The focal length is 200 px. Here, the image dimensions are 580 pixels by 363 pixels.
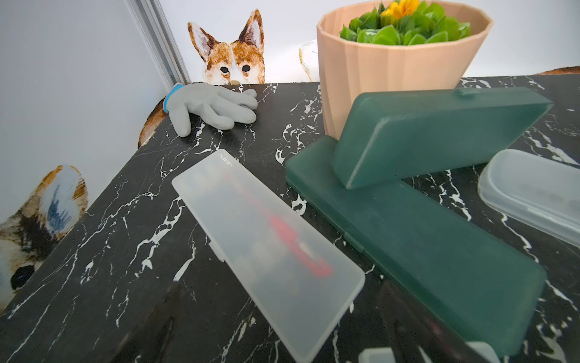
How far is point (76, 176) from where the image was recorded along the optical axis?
267mm

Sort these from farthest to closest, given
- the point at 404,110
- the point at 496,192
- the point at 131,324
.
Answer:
1. the point at 496,192
2. the point at 131,324
3. the point at 404,110

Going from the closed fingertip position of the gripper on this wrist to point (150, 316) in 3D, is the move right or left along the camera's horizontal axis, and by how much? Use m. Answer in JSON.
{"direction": "left", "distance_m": 0.046}

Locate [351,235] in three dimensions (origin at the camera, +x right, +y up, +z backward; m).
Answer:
(0.058, -0.046, -0.172)

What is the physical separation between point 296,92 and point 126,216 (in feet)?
0.987

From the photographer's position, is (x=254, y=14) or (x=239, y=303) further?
(x=254, y=14)

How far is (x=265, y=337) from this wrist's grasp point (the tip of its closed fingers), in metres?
0.074

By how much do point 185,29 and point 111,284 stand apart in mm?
404

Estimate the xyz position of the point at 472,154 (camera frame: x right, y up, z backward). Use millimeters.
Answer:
(186, 21, -199)

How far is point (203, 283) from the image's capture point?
17.0 centimetres

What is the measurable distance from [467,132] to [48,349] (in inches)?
14.28

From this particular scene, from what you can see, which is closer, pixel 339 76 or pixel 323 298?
pixel 323 298

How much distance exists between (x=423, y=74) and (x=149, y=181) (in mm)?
302

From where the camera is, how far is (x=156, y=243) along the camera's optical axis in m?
0.198

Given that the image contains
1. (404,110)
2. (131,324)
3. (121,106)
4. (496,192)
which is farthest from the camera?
(121,106)

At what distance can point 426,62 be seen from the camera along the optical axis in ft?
0.475

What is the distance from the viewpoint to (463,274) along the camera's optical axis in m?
0.132

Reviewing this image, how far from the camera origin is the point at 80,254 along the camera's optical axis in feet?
0.651

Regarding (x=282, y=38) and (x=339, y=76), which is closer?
(x=339, y=76)

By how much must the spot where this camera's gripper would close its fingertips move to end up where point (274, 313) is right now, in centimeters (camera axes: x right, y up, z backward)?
(-0.6, -3.3, -3.7)

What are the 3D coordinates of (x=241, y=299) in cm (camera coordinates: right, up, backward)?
(-3.3, -9.0, -16.0)

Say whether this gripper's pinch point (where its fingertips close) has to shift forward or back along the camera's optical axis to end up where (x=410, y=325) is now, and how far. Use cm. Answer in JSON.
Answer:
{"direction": "back", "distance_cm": 1.7}

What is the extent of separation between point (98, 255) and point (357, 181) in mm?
251

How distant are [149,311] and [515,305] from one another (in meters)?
0.249

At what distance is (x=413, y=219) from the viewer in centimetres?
16.1

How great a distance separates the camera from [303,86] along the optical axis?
0.373 m

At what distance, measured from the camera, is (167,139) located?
0.308 meters
